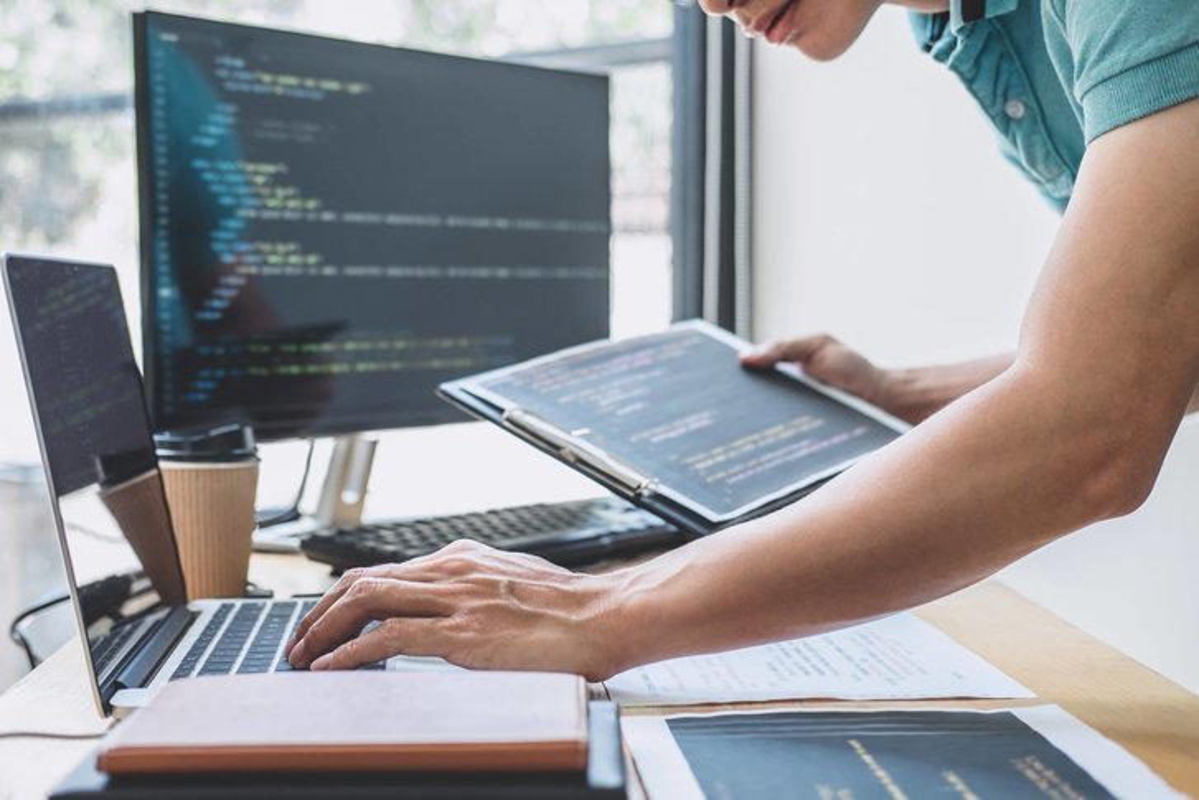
Say the depth of the printed document at pixel [825, 670]. Report lengths in feet. Answer in a sentence.

The depth is 3.5 ft.

Is the book at pixel [358, 724] more remote from the camera than the laptop keyboard at pixel [246, 639]? (yes/no)

No.

What's the depth of the point at [517, 414] in this frame (feet)? Tell me briefly.

Estimated at 4.2 ft.

camera to the clipboard distance pls
Report lengths in feet. Tell me briefly.

Close to 4.3 ft.

Depth reading at the desktop keyboard at pixel [502, 533] (feet)? Answer in a sentence.

The depth is 4.3 ft.

Find the depth of the point at [901, 482]. Report lengths in feet. Tell me briefly.

Estimated at 3.1 ft.

depth of the point at [558, 129]
Report lengths in feet. Answer in a sentence.

The point at [558, 129] sits about 5.1 ft away.

From the camera, how far is the point at [695, 487] (feet)? Tell me briefly.

4.0 ft from the camera.

